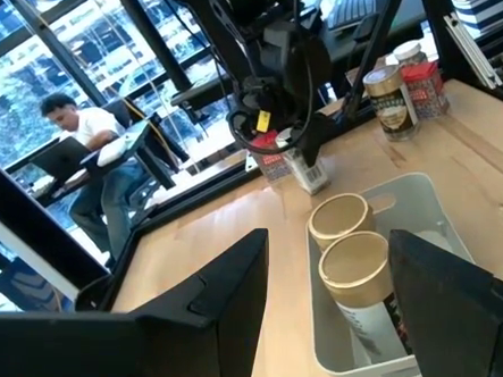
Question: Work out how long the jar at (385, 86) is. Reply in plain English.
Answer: Maybe 11.9 cm.

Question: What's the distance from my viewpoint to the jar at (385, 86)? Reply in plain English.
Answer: Approximately 55.0 cm.

